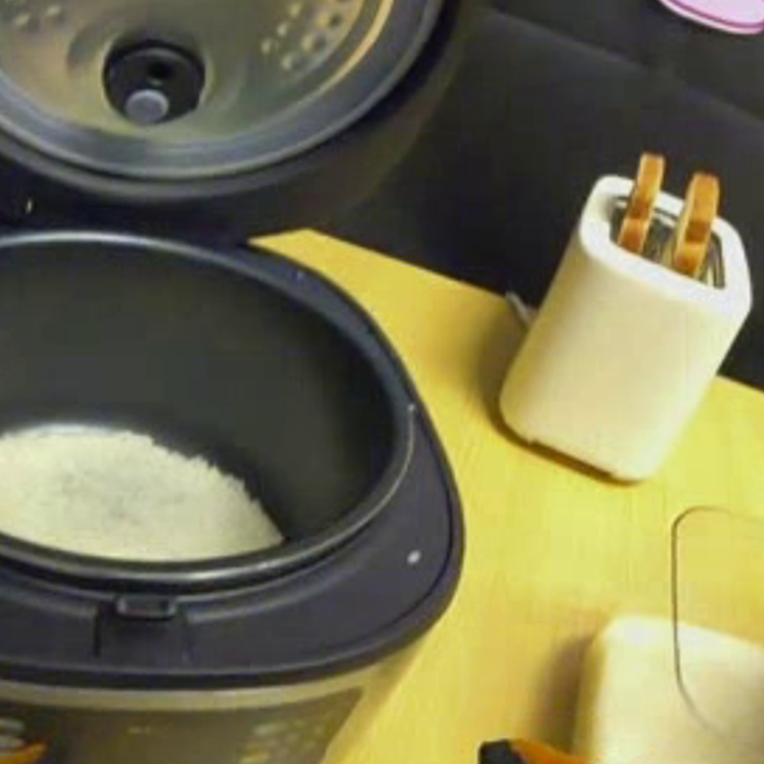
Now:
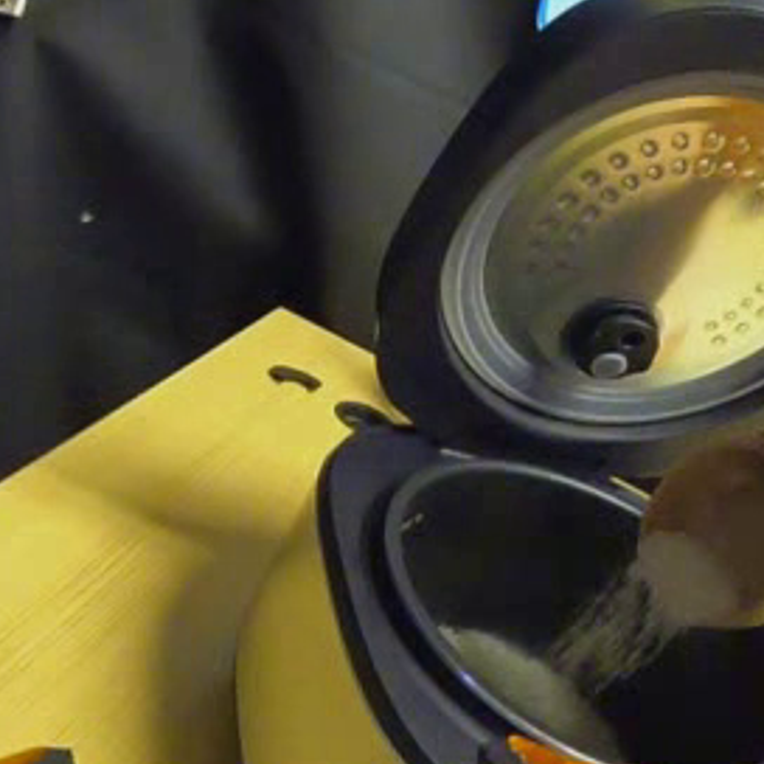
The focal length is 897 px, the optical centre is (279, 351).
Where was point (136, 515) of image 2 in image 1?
out of view
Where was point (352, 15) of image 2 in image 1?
out of view
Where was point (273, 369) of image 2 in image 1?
hidden
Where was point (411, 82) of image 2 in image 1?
out of view
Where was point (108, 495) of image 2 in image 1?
out of view
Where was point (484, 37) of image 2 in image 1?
out of view
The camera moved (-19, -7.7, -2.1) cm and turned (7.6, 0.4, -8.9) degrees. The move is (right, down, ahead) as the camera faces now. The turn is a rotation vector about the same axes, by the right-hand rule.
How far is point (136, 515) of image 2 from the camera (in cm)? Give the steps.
Same point in image 1: out of view, so can't triangulate
Depth by eye ≈ 52.7 cm
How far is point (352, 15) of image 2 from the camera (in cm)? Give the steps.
Same point in image 1: out of view, so can't triangulate
Depth by eye ≈ 82.5 cm
